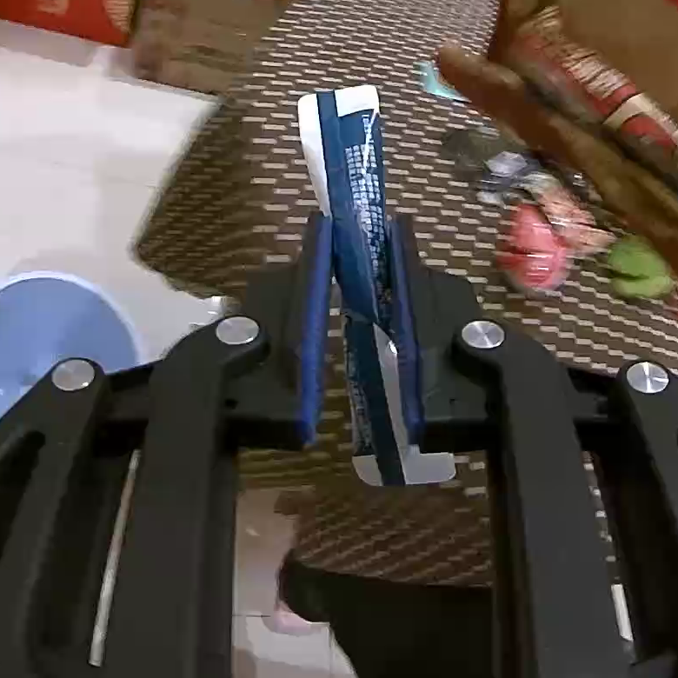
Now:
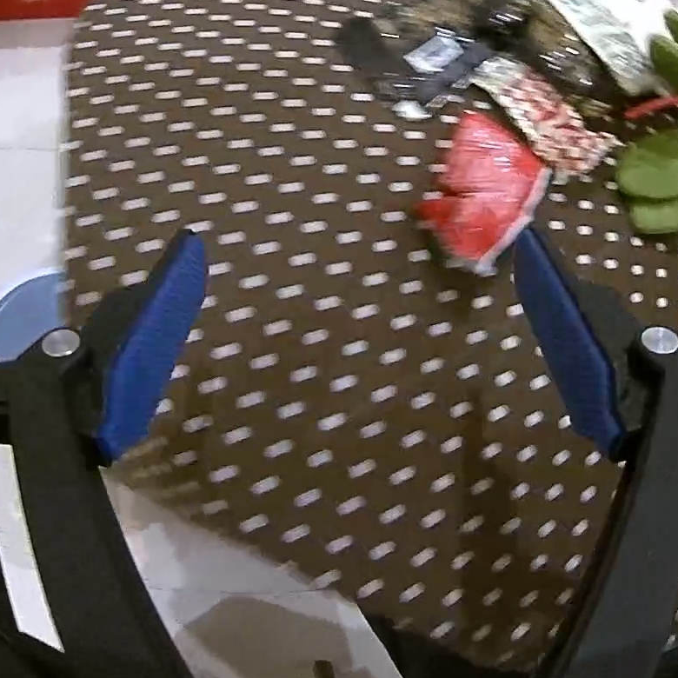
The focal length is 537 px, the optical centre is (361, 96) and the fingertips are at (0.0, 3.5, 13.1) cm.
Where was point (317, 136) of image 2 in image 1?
[429, 205]
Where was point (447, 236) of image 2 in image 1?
[518, 278]
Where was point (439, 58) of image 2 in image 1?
[507, 167]
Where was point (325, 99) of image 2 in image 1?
[433, 181]
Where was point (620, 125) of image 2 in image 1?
[610, 227]
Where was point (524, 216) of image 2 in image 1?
[556, 273]
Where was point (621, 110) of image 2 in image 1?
[616, 217]
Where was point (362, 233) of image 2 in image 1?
[461, 269]
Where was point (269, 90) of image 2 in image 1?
[397, 168]
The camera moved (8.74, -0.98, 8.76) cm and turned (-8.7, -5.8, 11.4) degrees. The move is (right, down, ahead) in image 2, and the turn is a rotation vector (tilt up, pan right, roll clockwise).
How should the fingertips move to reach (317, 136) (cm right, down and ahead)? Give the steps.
In image 1: (429, 205)
Lens distortion: small
Without the rotation = (429, 205) rotated by (8.7, 5.8, -11.4) degrees = (496, 103)
Parallax in x = 496 − 317 = 179 px
Pixels from centre = 496 − 361 = 135 px
Depth = (focal length × move right − pixels from centre × move ahead) ÷ parallax = (537 × 8.74 − 135 × 8.76) ÷ 179 = (4693.38 − 1182.6) ÷ 179 = 3510.78 ÷ 179 = 19.6 cm
Right of the camera = (x − centre x) × depth ÷ focal length = (317 − 361) × 19.6 ÷ 537 = -1.6 cm
Down from the camera = (y − centre y) × depth ÷ focal length = (136 − 96) × 19.6 ÷ 537 = 1.5 cm
Offset = (right, down, depth) − fingertips = (-1.6, 1.5, 19.6) − (0.0, 3.5, 13.1) = (-1.6, -2.0, 6.5) cm
Between the fingers? no
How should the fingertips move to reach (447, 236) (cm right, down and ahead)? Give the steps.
In image 1: (518, 278)
Lens distortion: too large to triangulate
Depth ≈ 15.1 cm
Right of the camera ≈ 2.5 cm
Down from the camera ≈ 4.1 cm
Offset = (right, down, depth) − fingertips = (2.5, 4.1, 15.1) − (0.0, 3.5, 13.1) = (2.5, 0.6, 2.0) cm
Between the fingers? no
